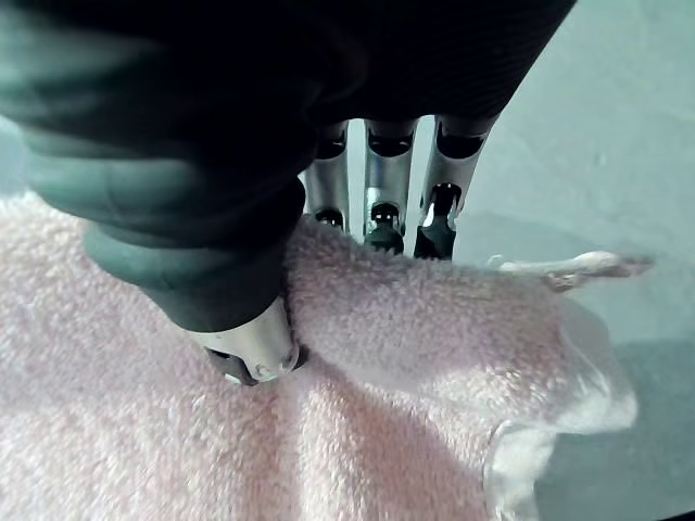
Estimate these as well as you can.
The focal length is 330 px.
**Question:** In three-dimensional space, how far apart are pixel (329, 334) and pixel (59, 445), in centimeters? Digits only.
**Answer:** 9.5

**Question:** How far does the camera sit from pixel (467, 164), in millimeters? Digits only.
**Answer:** 110

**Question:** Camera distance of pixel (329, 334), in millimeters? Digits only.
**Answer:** 98

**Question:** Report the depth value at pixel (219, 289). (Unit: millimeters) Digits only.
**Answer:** 69

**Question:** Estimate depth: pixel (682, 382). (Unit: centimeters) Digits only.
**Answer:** 22.1

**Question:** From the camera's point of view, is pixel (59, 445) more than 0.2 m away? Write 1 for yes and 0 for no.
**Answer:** 0

